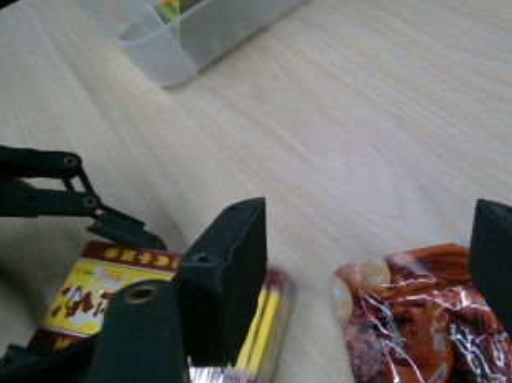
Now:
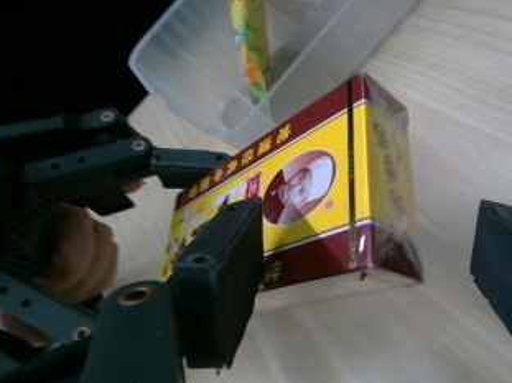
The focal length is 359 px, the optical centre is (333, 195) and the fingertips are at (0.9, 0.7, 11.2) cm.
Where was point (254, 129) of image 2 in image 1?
[159, 47]
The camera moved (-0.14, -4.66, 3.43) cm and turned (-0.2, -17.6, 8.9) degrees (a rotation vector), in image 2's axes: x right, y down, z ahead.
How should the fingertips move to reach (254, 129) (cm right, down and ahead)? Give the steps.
Same point in image 1: (159, 47)
Lens distortion: small
Without the rotation = (159, 47) rotated by (0.2, 17.6, -8.9) degrees = (262, 78)
Disparity in y = 78 - 129 = -51 px
Pixels from centre = 78 - 195 = -117 px
Depth = (focal length * move down - pixels from centre * move ahead) / disparity = (359 * (-4.66) - (-117) * 3.43) / (-51) = (-1672.94 - (-401.31)) / (-51) = -1271.63 / (-51) = 24.9 cm
Right of the camera = (x - centre x) * depth / focal length = (254 - 333) * 24.9 / 359 = -5.5 cm
Down from the camera = (y - centre y) * depth / focal length = (129 - 195) * 24.9 / 359 = -4.6 cm
From the fingertips = (right, down, depth) - fingertips = (-5.5, -4.6, 24.9) - (0.9, 0.7, 11.2) = (-6.4, -5.3, 13.7) cm
Between the fingers? no
